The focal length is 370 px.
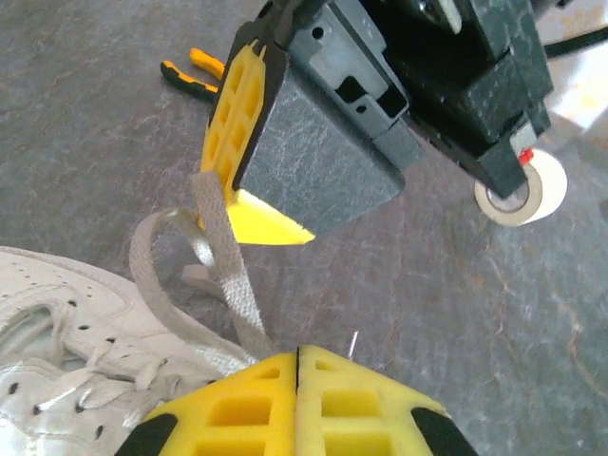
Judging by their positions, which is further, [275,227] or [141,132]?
[141,132]

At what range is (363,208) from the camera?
12.3 centimetres

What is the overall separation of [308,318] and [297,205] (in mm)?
156

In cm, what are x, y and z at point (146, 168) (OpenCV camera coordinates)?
(-12.0, -4.7, 29.2)

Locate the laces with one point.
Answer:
(229, 275)

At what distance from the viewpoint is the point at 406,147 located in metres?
0.12

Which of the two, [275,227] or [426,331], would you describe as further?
[426,331]

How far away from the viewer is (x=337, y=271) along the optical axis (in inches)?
11.13

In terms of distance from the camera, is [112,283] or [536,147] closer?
[112,283]

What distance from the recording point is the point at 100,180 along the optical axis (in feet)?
0.90

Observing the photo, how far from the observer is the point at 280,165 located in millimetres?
103

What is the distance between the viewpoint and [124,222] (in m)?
0.26

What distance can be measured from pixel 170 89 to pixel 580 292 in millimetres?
425

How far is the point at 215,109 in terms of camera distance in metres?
0.13

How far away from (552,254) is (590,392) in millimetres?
131

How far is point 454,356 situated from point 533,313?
3.82 inches

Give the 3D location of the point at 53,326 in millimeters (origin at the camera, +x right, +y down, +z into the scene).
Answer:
(-97, 39, 147)

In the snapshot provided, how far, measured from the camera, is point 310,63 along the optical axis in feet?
0.31
